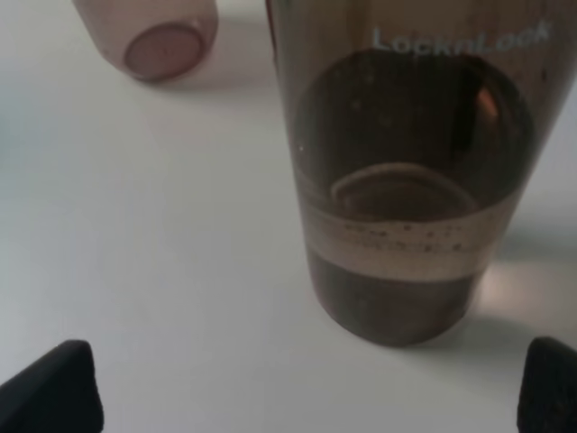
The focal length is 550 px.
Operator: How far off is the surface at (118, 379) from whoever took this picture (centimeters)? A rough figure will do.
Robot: About 23cm
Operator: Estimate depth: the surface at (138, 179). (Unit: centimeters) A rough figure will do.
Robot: About 28cm
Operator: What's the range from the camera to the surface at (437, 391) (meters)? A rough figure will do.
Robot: About 0.22m
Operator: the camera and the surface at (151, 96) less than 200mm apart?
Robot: No
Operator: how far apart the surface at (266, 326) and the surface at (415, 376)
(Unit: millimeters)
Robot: About 65mm
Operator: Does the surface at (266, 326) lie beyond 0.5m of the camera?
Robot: No
